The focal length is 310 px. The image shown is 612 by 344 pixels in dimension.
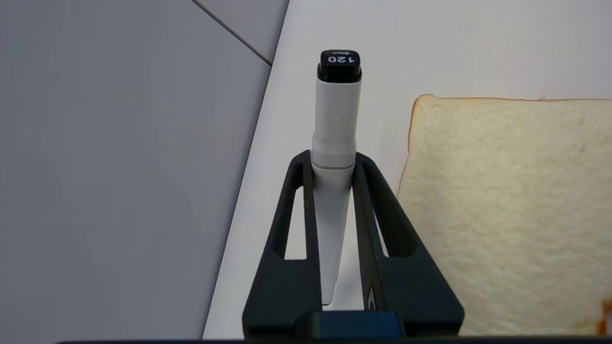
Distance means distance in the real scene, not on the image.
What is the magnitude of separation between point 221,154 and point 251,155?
3.5 centimetres

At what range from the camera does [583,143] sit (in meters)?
0.147

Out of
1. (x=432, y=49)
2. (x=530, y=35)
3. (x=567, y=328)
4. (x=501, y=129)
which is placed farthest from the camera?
(x=432, y=49)

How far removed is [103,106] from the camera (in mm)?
206

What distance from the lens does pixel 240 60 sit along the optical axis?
0.300m

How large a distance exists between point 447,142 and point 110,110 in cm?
22.1

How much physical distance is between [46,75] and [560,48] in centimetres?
30.5

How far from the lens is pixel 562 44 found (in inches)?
7.15

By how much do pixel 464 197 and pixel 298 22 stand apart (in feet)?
0.827

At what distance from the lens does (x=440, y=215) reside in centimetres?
18.0

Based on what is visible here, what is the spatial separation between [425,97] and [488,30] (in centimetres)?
7.1

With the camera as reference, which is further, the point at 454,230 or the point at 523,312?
the point at 454,230

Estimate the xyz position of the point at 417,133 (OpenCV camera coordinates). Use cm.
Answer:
(6.6, -2.7, 19.2)

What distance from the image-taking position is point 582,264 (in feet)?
0.455

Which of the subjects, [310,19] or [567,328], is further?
[310,19]

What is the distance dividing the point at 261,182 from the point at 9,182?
0.177 m

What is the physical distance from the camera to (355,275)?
0.730 ft

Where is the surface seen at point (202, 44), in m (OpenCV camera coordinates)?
(-0.093, -0.113, 0.264)

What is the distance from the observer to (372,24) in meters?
0.267

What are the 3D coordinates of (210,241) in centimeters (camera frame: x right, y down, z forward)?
(-9.5, 6.2, 29.1)

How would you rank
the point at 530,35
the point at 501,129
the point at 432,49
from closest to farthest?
the point at 501,129
the point at 530,35
the point at 432,49

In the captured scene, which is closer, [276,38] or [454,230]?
[454,230]

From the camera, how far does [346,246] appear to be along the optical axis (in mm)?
233
